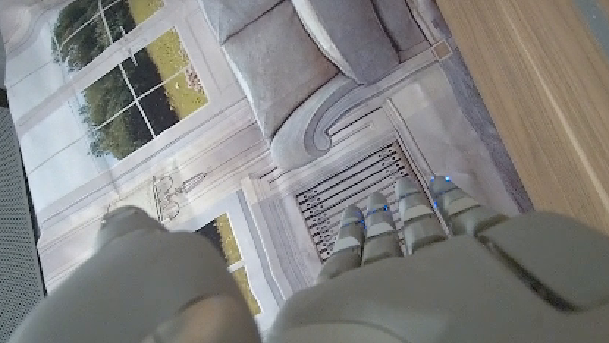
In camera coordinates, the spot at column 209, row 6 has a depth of 62cm.
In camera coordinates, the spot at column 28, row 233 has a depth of 135cm.
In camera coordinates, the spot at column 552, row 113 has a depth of 31cm.
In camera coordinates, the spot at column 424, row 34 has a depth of 52cm.
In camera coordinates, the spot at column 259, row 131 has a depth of 58cm.
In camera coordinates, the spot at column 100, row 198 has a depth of 66cm.
